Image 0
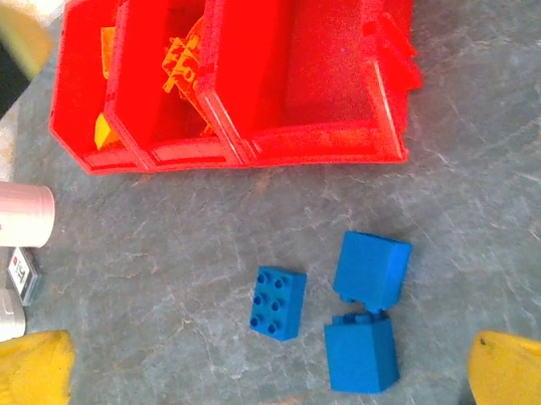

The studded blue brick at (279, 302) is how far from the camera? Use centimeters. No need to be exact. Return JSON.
{"result_cm": 28}
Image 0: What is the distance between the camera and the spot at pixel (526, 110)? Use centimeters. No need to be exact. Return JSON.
{"result_cm": 22}
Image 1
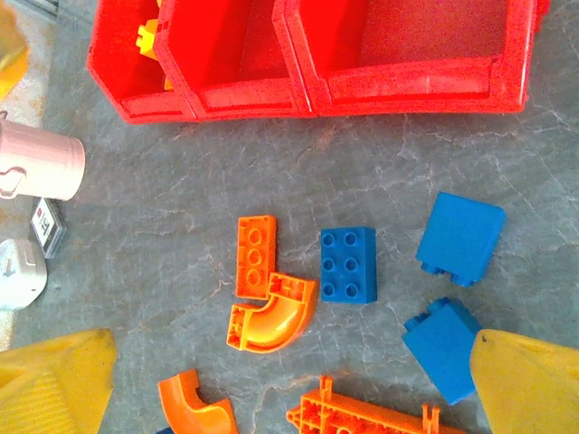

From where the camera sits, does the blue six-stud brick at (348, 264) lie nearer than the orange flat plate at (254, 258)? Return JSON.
{"result": true}
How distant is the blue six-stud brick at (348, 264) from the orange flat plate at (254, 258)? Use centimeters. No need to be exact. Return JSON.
{"result_cm": 9}
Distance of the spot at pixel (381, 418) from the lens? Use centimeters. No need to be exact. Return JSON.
{"result_cm": 20}
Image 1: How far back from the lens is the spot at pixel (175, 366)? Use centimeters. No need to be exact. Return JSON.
{"result_cm": 33}
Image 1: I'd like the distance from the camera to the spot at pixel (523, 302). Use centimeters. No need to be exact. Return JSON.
{"result_cm": 19}
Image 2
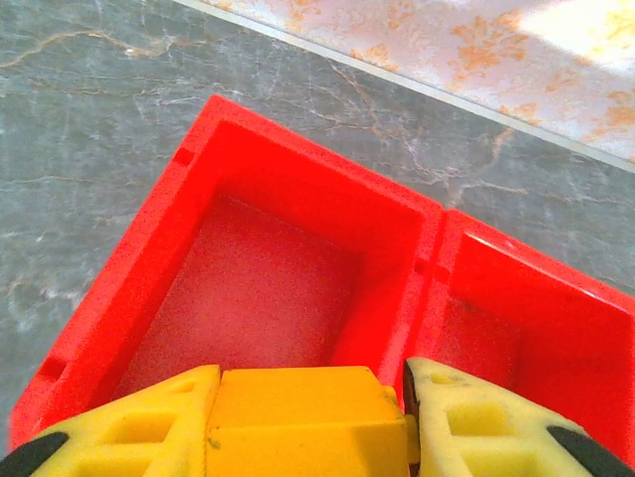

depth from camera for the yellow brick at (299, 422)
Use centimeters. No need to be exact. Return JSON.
{"result_cm": 7}
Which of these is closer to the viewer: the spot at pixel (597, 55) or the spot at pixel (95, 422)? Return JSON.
{"result": "spot at pixel (95, 422)"}
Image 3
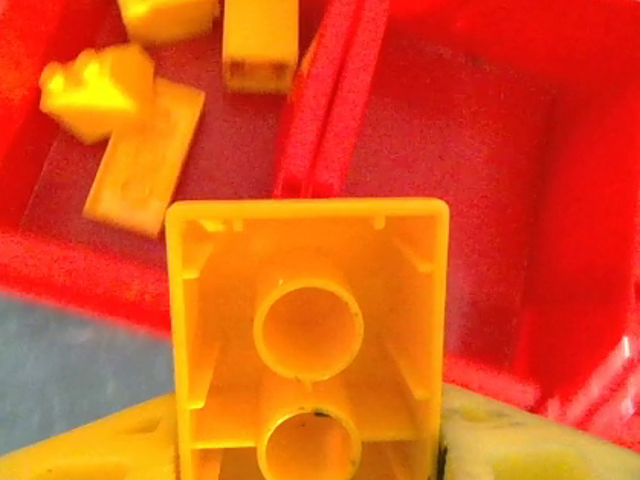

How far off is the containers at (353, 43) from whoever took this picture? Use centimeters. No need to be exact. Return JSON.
{"result_cm": 20}
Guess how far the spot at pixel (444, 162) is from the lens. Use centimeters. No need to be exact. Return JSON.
{"result_cm": 28}
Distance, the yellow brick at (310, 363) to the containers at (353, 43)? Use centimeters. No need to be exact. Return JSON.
{"result_cm": 15}
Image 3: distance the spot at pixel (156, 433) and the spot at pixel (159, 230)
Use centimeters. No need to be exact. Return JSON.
{"result_cm": 18}
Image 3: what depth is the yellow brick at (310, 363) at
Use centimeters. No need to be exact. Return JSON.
{"result_cm": 8}
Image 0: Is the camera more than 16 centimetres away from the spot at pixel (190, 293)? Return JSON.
{"result": true}
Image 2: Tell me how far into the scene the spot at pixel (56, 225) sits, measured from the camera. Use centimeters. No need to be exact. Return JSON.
{"result_cm": 22}
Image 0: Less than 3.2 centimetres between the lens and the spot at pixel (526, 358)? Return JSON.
{"result": false}
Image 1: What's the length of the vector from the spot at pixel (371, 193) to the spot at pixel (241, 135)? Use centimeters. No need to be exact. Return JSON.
{"result_cm": 14}
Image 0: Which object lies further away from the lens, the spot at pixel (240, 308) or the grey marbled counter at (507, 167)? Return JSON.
{"result": "spot at pixel (240, 308)"}
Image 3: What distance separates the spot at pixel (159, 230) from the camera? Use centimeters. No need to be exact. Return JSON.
{"result_cm": 25}
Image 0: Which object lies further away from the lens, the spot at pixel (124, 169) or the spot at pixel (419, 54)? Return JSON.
{"result": "spot at pixel (124, 169)"}
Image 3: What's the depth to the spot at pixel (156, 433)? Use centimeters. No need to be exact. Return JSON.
{"result_cm": 8}
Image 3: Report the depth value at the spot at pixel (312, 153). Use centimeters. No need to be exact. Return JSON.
{"result_cm": 19}
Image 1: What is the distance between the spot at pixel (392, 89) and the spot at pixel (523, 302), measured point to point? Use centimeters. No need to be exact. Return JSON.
{"result_cm": 14}
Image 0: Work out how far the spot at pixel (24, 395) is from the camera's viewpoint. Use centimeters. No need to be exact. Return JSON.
{"result_cm": 8}
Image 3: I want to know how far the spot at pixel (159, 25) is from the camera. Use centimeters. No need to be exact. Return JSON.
{"result_cm": 26}
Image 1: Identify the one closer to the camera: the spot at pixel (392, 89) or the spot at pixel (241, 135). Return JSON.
{"result": "spot at pixel (392, 89)"}
